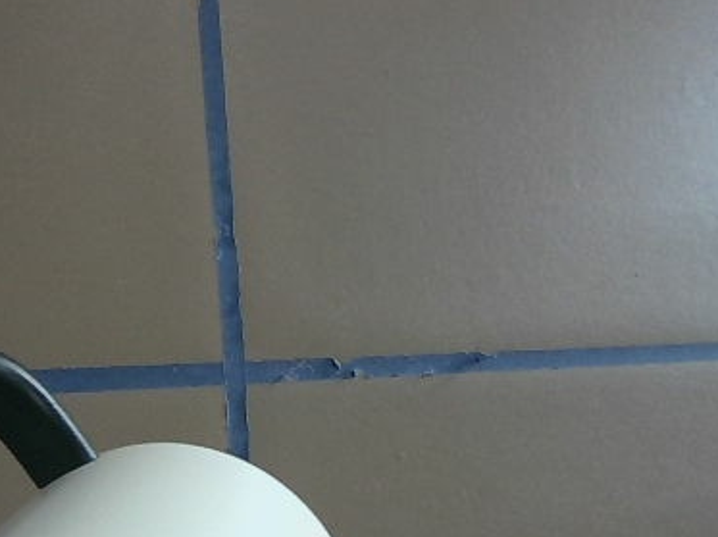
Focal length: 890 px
- how far is the spot at pixel (545, 503) from the spot at pixel (403, 468) in real life
- My estimate is 3.3 inches.
- how far is the spot at pixel (243, 206) from the spot at pixel (505, 511) in real life
- My estimate is 7.6 inches.
- how far is the spot at pixel (303, 520) from the spot at pixel (289, 272) in real life
- My estimate is 8.6 inches.
- depth of the spot at pixel (303, 520)
- About 7.1 inches.
- Estimate the camera's range to the spot at pixel (403, 468).
- About 16.0 inches.
- Is the spot at pixel (545, 503) or is the spot at pixel (243, 206) the farther one from the camera?
- the spot at pixel (545, 503)
- How far does the camera sit from the spot at pixel (505, 511)?
- 17.0 inches.
